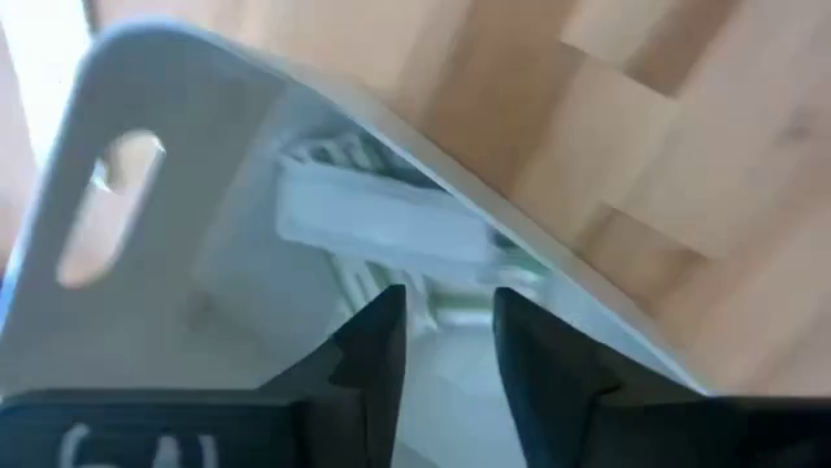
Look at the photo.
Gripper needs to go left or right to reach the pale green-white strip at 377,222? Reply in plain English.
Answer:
Left, no doubt.
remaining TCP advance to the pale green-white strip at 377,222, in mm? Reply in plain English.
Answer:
About 58 millimetres along the axis.
